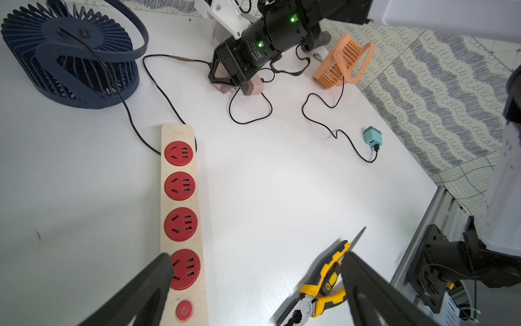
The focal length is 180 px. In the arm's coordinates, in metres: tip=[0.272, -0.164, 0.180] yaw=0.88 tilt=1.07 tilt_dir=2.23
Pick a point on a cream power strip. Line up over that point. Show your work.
Cream power strip: at (179, 197)
Going straight down, the gripper lands at: (207, 272)
Error right in the picture ~ -0.050 m
Error up in the picture ~ 0.073 m
Picture right, in the arm's axes = (cos(yaw), sin(yaw)) = (cos(0.88), sin(0.88)) = (0.637, 0.771)
Picture up, in the arm's axes = (-sin(yaw), cos(yaw)) = (-0.771, 0.637)
Move = error right * picture right + error up * picture up = -0.050 * (0.637, 0.771) + 0.073 * (-0.771, 0.637) = (-0.088, 0.008) m
Target = tip + move = (0.272, -0.164) + (-0.088, 0.008) = (0.184, -0.156) m
Length of the move = sqrt((-0.088)**2 + 0.008**2) = 0.088 m
Already lined up (within 0.02 m)? 0.088 >= 0.02, so no
